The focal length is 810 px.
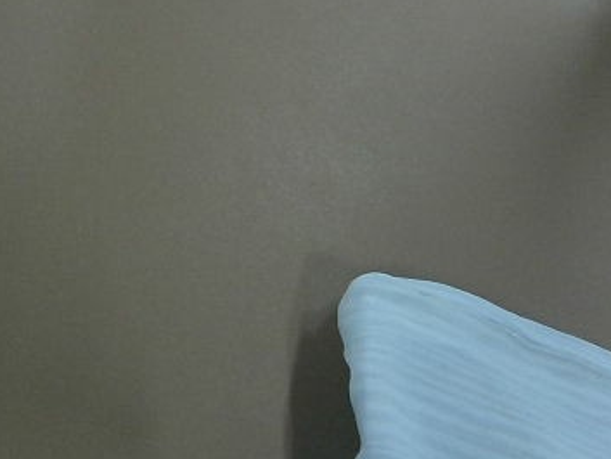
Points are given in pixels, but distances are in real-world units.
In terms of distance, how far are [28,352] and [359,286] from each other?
0.108 m

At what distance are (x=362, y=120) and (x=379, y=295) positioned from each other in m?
0.077

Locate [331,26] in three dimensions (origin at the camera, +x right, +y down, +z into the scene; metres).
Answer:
(0.010, -0.083, 0.329)

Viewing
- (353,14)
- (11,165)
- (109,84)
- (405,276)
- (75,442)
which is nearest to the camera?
(75,442)

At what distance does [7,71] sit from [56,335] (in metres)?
0.091

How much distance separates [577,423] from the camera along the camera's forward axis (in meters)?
0.294

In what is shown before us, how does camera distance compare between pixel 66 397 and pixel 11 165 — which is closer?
pixel 66 397

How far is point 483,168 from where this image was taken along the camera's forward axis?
33.0 cm

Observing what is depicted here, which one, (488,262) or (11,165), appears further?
(488,262)

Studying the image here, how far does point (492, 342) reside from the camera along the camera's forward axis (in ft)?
0.954

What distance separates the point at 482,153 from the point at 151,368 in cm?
16.8

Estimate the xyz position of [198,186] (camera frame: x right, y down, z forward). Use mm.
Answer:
(-36, -15, 269)

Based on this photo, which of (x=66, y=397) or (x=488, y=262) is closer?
(x=66, y=397)

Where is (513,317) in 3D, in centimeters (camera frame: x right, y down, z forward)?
(7.4, 3.2, 30.0)

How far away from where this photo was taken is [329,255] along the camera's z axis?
281 mm

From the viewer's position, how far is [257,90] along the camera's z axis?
298 mm

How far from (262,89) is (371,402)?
0.120 meters

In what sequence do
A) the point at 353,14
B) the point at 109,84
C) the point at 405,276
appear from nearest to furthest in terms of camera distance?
the point at 109,84
the point at 405,276
the point at 353,14

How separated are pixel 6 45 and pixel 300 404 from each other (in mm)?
152

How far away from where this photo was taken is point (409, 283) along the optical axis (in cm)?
28.5

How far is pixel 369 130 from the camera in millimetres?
313

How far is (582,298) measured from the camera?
1.059 feet

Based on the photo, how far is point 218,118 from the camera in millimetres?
285
